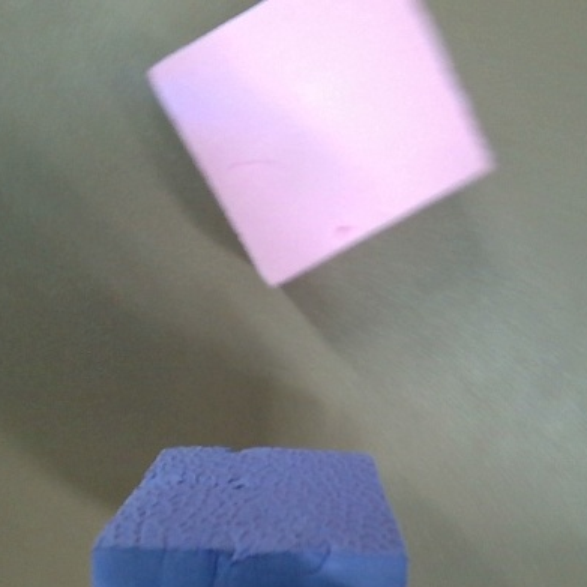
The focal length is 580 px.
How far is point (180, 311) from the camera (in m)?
0.203
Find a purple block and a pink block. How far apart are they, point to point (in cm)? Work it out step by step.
Purple block: at (252, 566), depth ≈ 10.1 cm
Pink block: at (322, 113), depth ≈ 13.7 cm
Gap in the image plane ≈ 9.5 cm
Depth gap = 13.7 − 10.1 = 3.6 cm
Straight-line distance = √(gap in the image plane² + depth gap²) = √(9.5² + 3.6²) = 10.2 cm
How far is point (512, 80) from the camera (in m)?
0.190
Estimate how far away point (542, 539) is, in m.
0.221
